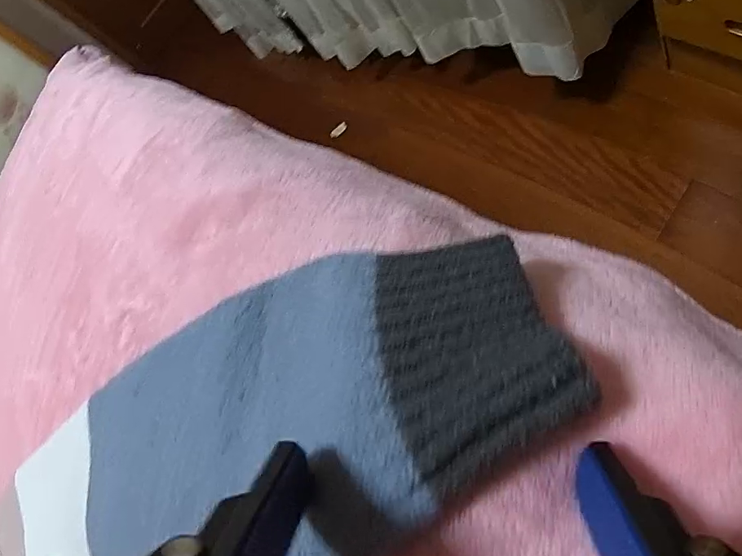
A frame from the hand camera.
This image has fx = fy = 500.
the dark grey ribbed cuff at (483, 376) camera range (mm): 120
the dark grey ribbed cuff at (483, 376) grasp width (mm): 45
